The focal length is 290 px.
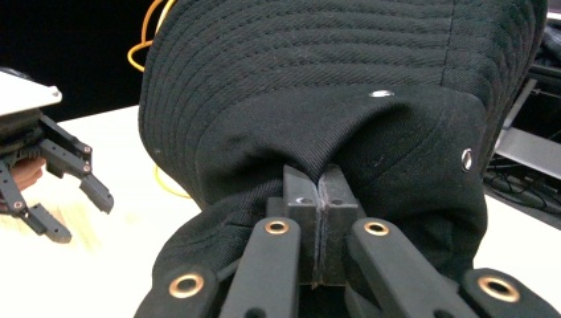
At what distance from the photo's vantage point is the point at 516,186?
1.85 m

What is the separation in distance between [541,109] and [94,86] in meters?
2.11

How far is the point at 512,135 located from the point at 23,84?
2037mm

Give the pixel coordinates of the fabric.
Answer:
(318,153)

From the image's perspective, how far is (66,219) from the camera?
0.36 m

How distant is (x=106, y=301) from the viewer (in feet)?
0.92

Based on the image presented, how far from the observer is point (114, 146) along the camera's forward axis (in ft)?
1.62

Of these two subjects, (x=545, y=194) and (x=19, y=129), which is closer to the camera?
(x=19, y=129)

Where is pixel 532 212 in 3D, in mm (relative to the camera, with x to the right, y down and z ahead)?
(1467, 313, 1659)

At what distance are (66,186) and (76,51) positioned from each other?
0.86 metres

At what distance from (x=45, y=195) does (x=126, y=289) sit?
0.21 metres

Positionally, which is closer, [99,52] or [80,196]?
[80,196]

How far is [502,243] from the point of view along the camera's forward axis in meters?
0.38

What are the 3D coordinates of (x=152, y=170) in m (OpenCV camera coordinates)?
(-0.199, 0.018, 0.450)

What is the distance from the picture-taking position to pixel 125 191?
1.335ft

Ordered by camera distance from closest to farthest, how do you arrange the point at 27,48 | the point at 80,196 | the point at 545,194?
the point at 80,196
the point at 27,48
the point at 545,194

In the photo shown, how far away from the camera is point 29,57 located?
0.94 metres

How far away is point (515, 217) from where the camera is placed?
0.42 metres
